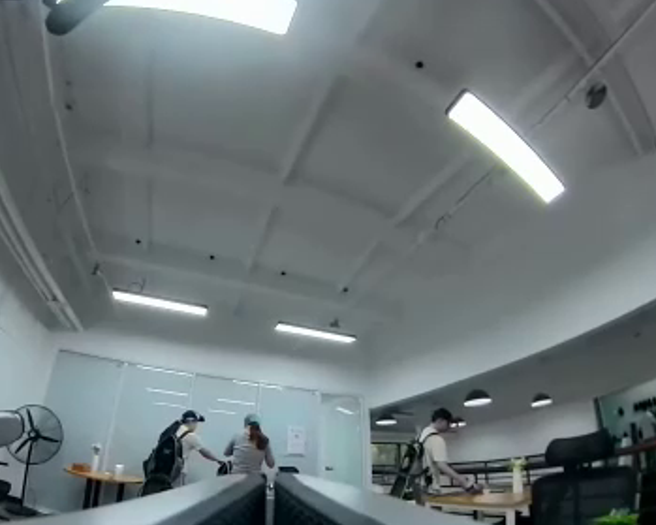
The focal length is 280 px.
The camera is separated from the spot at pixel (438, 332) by 415.8 cm.
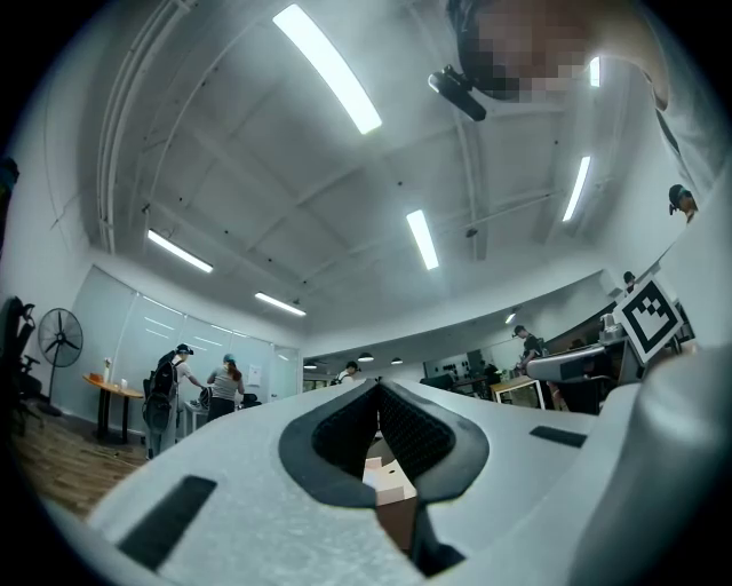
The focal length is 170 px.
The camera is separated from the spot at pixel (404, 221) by 299.5 cm.
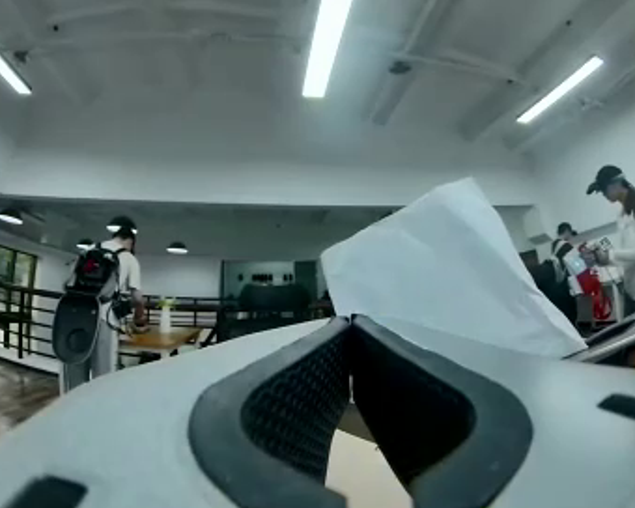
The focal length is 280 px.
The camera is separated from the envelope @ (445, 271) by 25.5 cm.
